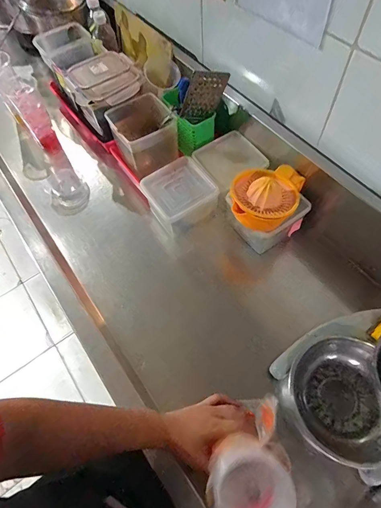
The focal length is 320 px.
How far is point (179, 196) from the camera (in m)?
0.722
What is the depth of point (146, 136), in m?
0.759
